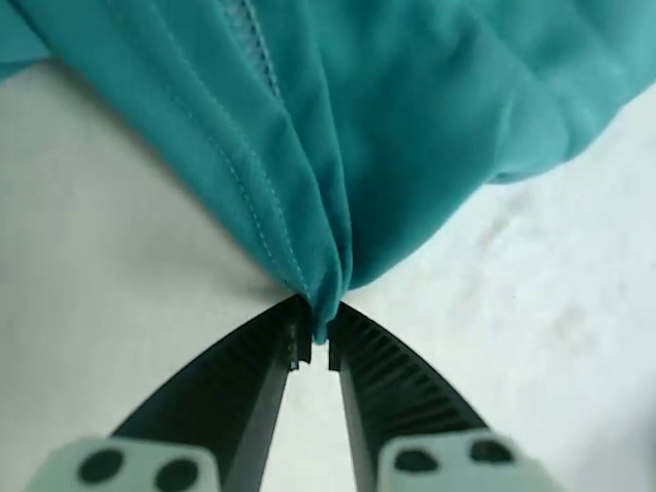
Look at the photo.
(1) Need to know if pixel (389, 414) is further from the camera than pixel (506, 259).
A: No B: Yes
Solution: A: No
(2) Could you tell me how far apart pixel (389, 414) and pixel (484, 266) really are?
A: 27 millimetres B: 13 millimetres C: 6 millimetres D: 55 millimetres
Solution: D: 55 millimetres
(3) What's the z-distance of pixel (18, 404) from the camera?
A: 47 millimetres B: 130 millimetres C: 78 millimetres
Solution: B: 130 millimetres
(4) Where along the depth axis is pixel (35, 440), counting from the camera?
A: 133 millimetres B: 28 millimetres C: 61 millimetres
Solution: A: 133 millimetres
